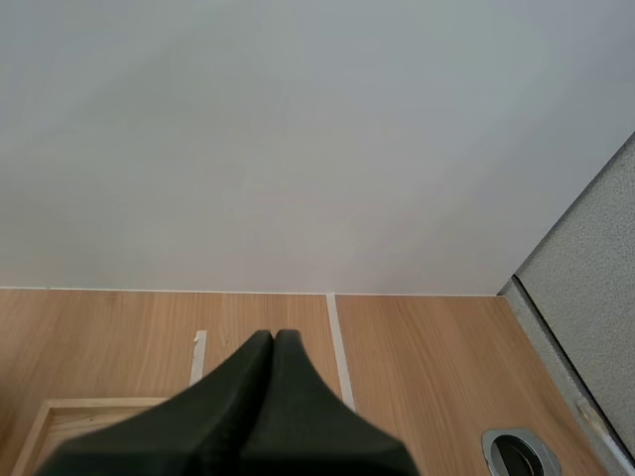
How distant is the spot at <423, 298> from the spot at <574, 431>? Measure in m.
Roughly 0.228 meters.

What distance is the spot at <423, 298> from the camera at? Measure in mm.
It's 548 millimeters away.

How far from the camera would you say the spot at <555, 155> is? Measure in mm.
Its depth is about 389 millimeters.

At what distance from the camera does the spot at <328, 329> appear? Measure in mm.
485 millimeters.

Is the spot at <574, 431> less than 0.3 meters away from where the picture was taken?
No

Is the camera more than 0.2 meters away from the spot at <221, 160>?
Yes

